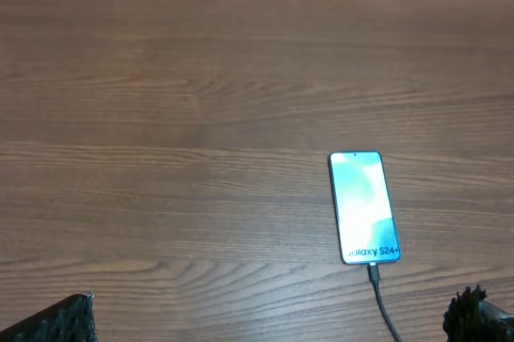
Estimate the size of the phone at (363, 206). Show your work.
True size: about 15.3 cm
Opposite edges: (355, 152), (372, 261)
Size in pixels = sqrt((372 - 355)^2 + (261 - 152)^2) = 110 px
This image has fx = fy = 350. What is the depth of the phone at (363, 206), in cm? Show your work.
Distance = focal length * true size / size in pixels = 350 * 15.3 / 110 = 48.7 cm
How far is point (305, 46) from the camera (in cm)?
57.7
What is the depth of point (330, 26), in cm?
59.7
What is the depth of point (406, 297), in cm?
43.0
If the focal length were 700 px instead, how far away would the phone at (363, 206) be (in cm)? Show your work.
Distance = focal length * true size / size in pixels = 700 * 15.3 / 110 = 97.4 cm
